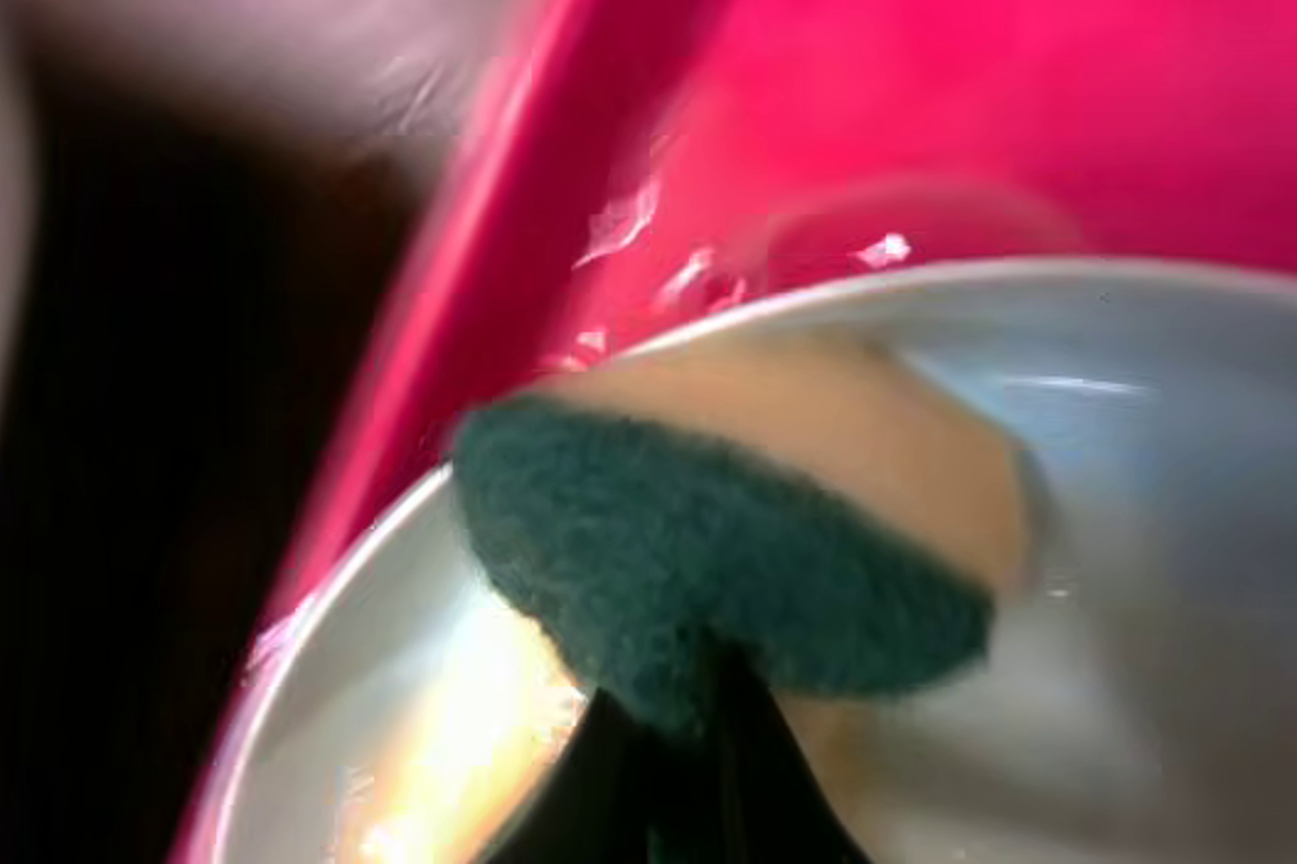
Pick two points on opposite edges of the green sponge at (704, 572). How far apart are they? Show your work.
Physical size: about 2.8 cm
Edge pixels: (634, 714), (762, 458)
Size in pixels = sqrt((762 - 634)^2 + (714 - 458)^2) = 286 px
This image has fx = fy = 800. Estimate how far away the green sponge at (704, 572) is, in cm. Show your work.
Distance = focal length * physical size / size in pixels = 800 * 2.8 / 286 = 7.8 cm
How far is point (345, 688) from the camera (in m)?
0.10
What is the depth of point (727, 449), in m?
0.08
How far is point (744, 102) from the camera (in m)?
0.09
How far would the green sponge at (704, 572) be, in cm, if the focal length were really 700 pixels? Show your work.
Distance = focal length * physical size / size in pixels = 700 * 2.8 / 286 = 6.9 cm
